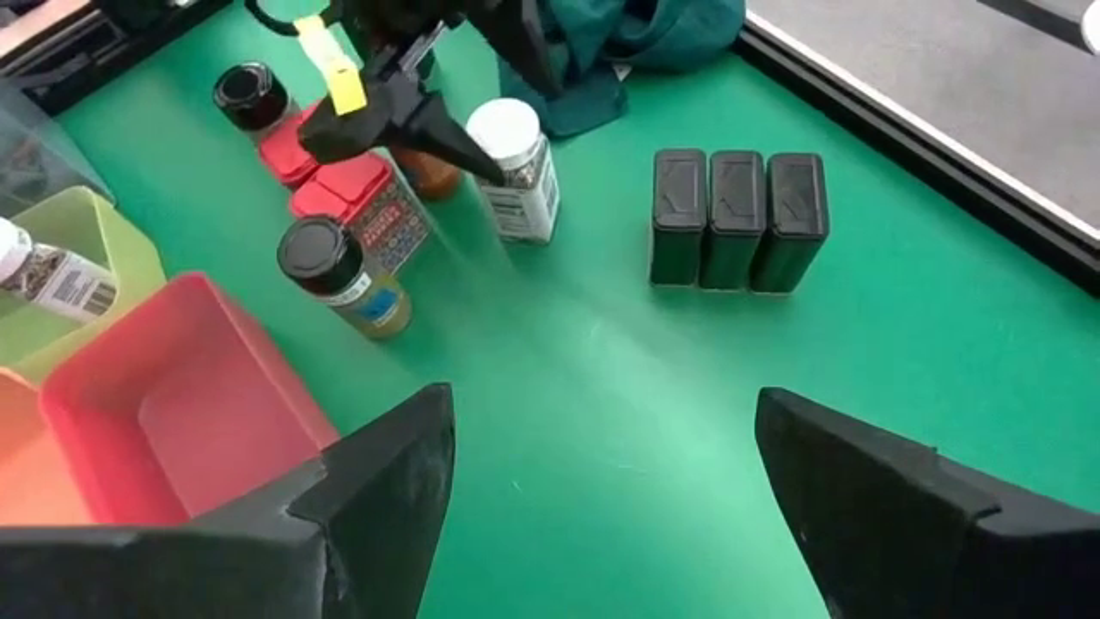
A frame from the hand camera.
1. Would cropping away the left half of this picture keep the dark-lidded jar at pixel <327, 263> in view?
no
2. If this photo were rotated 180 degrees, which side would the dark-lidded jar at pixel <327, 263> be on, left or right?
right
